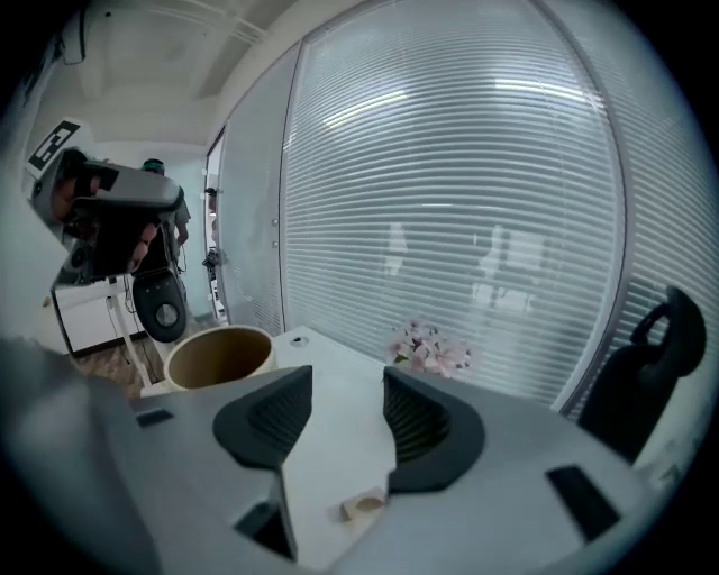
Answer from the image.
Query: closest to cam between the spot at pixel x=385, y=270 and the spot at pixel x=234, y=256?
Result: The spot at pixel x=385, y=270.
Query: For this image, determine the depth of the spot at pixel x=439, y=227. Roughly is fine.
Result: 360 mm.
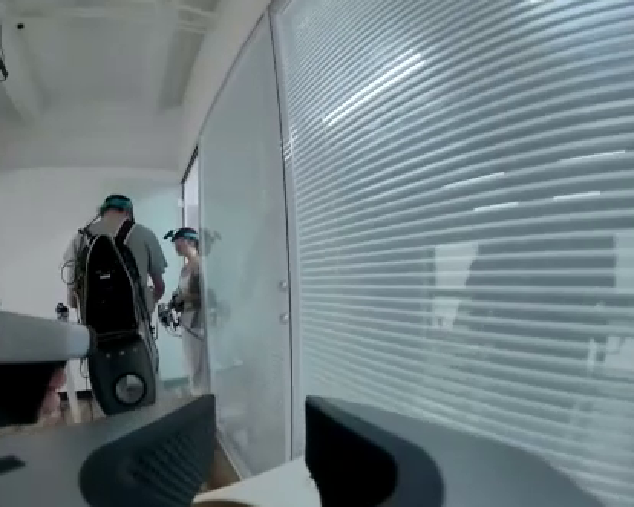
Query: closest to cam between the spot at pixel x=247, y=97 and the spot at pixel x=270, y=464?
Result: The spot at pixel x=270, y=464.
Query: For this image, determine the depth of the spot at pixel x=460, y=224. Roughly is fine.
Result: 353 mm.
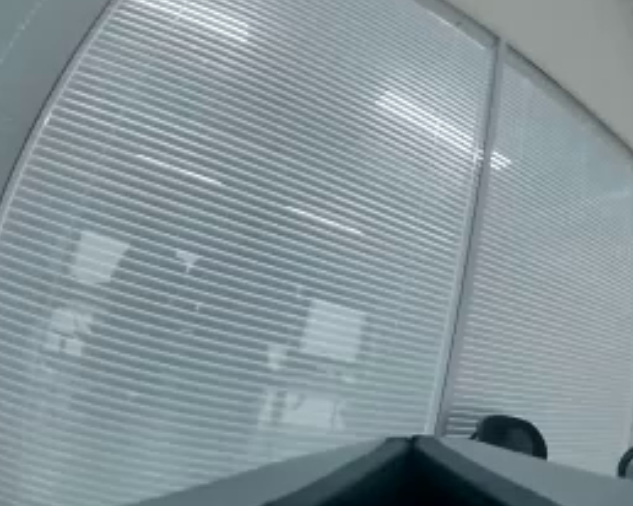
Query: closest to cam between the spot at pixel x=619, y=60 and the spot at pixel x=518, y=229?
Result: The spot at pixel x=518, y=229.
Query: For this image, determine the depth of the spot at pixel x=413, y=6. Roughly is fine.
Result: 1050 mm.
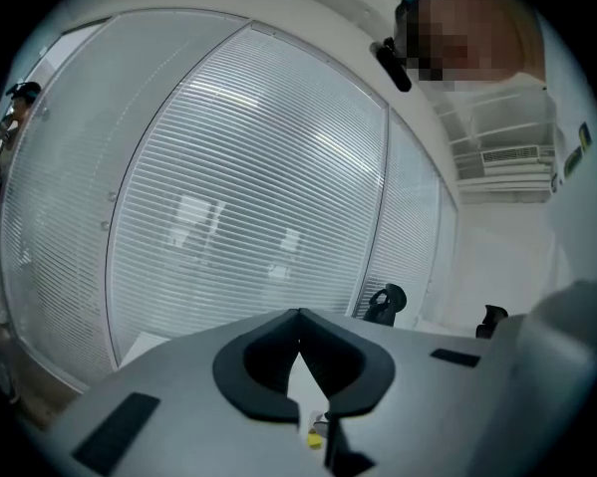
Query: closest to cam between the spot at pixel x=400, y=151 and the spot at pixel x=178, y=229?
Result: The spot at pixel x=178, y=229.
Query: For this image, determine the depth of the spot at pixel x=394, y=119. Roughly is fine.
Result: 840 mm.
